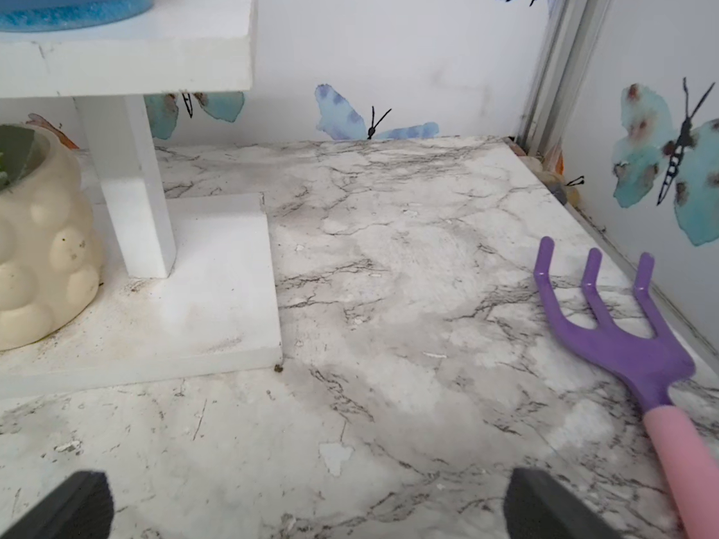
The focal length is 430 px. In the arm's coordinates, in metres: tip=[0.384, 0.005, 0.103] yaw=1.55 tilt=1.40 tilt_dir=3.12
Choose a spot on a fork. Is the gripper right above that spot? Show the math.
Fork: at (625, 351)
Spot straight below the gripper: below the picture
Gap right in the picture ≈ 0.176 m
Gap up in the picture ≈ 0.115 m
Picture right, in the arm's axes = (cos(yaw), sin(yaw)) = (cos(1.55), sin(1.55)) = (0.021, 1.000)
Picture up, in the arm's axes = (-sin(yaw), cos(yaw)) = (-1.000, 0.021)
Move = gap right × picture right + gap up × picture up = 0.176 × (0.021, 1.000) + 0.115 × (-1.000, 0.021) = (-0.111, 0.178) m
Goal = tip + move = (0.384, 0.005) + (-0.111, 0.178) = (0.273, 0.183) m
Distance to move = √((-0.111)² + 0.178²) = 0.210 m
Lined up (within 0.02 m)? 0.210 ≥ 0.02, so no
